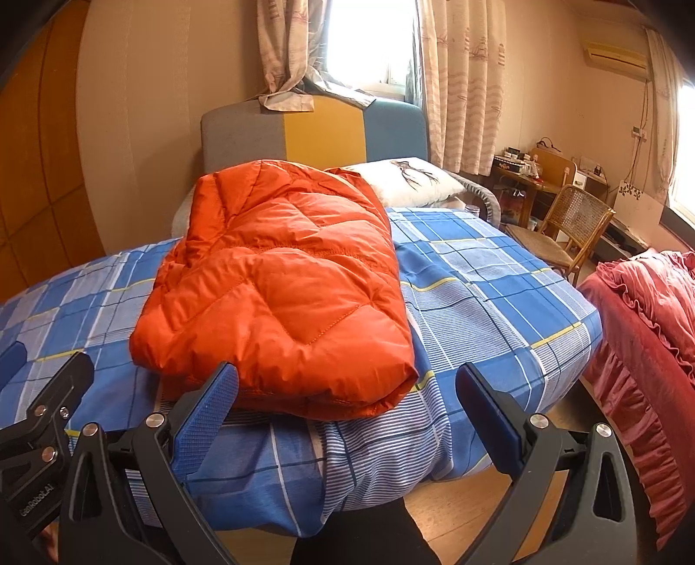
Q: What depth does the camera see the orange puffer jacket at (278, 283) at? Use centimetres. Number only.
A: 20.2
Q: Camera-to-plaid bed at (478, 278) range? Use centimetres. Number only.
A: 44.1
